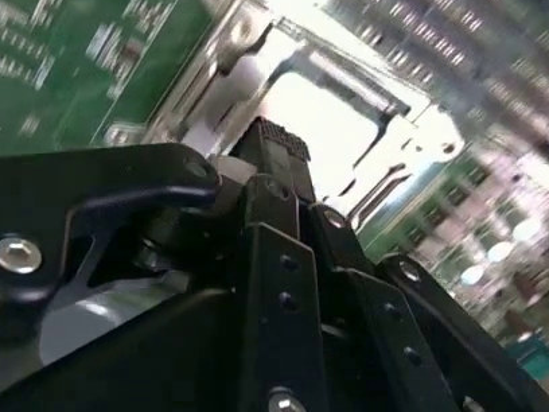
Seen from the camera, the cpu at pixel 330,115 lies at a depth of 16.7 centimeters.
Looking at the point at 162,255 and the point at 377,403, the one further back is the point at 162,255.
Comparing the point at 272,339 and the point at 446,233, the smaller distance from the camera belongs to the point at 272,339.
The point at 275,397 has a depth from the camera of 6.8 centimeters.
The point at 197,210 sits 11.5 centimeters from the camera.
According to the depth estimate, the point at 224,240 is 11.8 centimeters from the camera.
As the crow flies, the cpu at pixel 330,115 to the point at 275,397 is 11.4 centimeters.
